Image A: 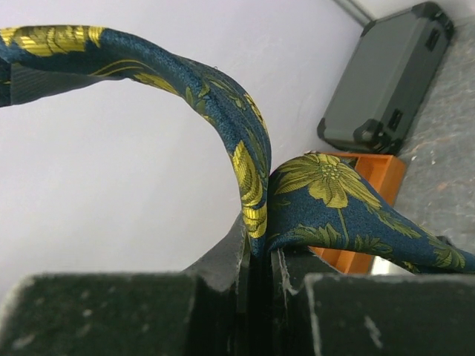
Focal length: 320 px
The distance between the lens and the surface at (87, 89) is sixty-five centimetres.
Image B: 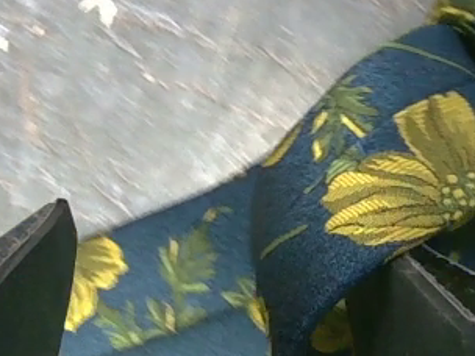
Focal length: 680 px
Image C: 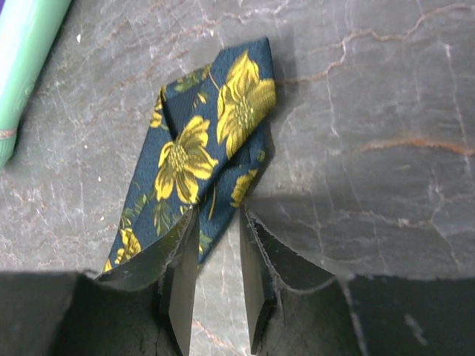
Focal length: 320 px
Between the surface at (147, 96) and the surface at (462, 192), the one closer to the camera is the surface at (462, 192).
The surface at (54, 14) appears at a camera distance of twenty centimetres.
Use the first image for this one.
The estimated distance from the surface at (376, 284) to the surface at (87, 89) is seventy-one centimetres.
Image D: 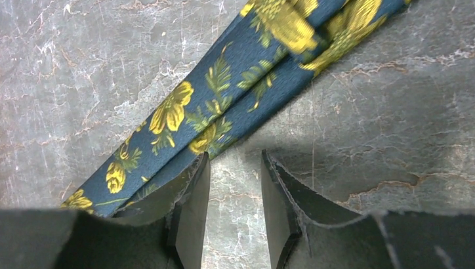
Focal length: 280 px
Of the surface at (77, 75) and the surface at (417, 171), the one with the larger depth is the surface at (77, 75).
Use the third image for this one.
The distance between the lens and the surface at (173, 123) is sixteen centimetres.
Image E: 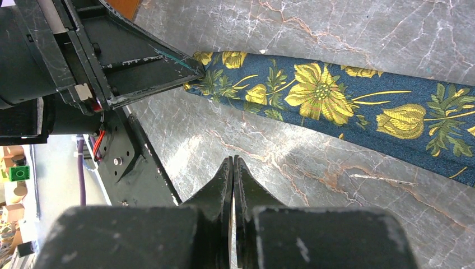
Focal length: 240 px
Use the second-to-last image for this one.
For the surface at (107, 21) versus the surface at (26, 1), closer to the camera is the surface at (107, 21).
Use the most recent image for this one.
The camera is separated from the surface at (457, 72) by twelve centimetres.
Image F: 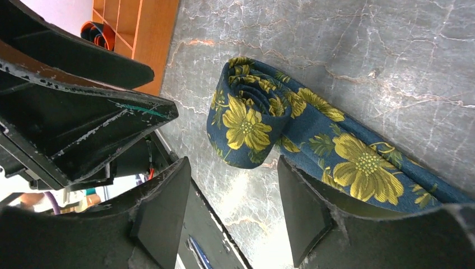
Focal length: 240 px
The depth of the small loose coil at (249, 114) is sixteen centimetres.
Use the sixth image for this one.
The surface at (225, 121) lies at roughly seventeen centimetres from the camera.
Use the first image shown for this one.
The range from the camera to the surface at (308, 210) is eleven centimetres.
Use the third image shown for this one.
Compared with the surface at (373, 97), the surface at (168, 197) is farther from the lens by four centimetres.
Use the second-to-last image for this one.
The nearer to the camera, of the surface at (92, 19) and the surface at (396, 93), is the surface at (396, 93).
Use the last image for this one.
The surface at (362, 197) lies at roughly fifteen centimetres from the camera.
